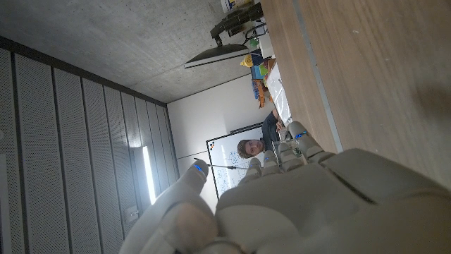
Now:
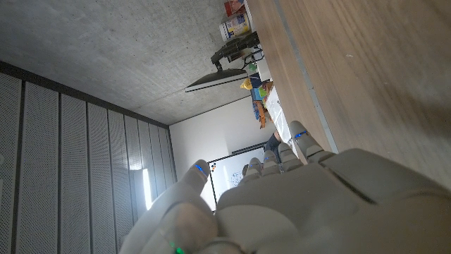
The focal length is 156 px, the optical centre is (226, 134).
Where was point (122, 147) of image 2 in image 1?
[120, 125]
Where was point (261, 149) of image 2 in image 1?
[259, 128]
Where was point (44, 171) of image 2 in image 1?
[45, 147]
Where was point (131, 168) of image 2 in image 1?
[131, 146]
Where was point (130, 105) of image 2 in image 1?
[126, 81]
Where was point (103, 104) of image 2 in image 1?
[98, 79]
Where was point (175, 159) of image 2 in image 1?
[173, 138]
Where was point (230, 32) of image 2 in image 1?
[231, 3]
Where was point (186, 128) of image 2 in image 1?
[184, 107]
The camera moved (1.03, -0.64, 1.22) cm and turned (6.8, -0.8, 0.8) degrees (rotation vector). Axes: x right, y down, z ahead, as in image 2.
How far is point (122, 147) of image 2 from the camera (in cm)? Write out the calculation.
Match in image 1: (120, 125)
Lens distortion: small
With the camera's turn undone = (120, 125) rotated by (-6.8, 0.8, -0.8) degrees = (123, 145)
Disparity in y = 145 - 147 = -2 px, too small to triangulate
Depth by eye ~ 172.3 cm
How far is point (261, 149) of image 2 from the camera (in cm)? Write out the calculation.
Match in image 1: (259, 128)
Lens distortion: small
With the camera's turn undone = (259, 128) rotated by (-6.8, 0.8, -0.8) degrees = (261, 146)
Disparity in y = 146 - 149 = -3 px, too small to triangulate
Depth by eye ~ 196.4 cm
